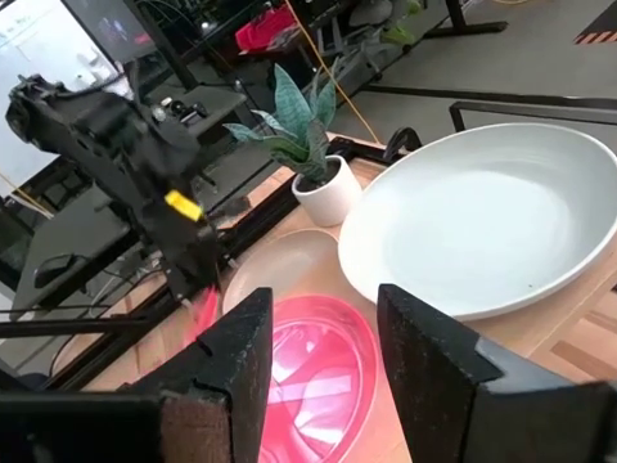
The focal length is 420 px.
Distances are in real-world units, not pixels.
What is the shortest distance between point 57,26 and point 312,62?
1806 millimetres

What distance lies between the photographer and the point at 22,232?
10.375 ft

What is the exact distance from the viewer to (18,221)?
311.9 cm

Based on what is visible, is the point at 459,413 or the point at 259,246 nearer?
the point at 459,413

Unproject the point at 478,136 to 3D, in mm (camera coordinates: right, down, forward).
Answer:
(146, -81, 366)

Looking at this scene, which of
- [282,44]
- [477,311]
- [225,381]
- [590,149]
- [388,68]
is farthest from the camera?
[388,68]

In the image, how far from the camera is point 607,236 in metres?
0.238

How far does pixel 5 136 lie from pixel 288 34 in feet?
7.092

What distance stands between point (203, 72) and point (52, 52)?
1.058m

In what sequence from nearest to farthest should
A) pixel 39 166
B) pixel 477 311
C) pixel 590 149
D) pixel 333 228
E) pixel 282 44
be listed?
pixel 477 311 < pixel 590 149 < pixel 333 228 < pixel 282 44 < pixel 39 166

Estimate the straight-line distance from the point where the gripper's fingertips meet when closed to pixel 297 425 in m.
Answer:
0.199

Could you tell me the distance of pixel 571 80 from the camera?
7.265 ft

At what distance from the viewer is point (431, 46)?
348.0 centimetres

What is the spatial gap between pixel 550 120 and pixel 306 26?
2365 millimetres

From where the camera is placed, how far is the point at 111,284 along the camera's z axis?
96.1 cm

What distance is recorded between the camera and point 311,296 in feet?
1.135

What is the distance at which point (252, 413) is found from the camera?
0.247ft

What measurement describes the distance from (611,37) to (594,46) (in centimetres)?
8.0

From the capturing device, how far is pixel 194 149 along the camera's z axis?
1.479ft

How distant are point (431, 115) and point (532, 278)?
8.577 feet

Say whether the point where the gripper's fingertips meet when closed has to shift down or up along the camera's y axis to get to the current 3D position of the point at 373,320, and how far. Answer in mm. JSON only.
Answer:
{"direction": "down", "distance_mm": 48}

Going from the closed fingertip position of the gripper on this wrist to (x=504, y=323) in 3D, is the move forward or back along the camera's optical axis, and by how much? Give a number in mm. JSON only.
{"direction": "forward", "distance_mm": 152}

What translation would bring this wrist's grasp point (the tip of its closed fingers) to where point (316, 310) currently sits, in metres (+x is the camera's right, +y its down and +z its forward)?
(0.002, 0.045, 0.227)

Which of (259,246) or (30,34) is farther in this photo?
(30,34)

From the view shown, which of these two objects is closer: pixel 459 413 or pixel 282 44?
pixel 459 413

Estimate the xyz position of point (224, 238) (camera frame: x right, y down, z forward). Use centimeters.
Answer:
(-16.7, 1.4, 81.7)

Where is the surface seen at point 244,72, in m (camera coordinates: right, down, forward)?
(-0.507, -1.256, 3.267)
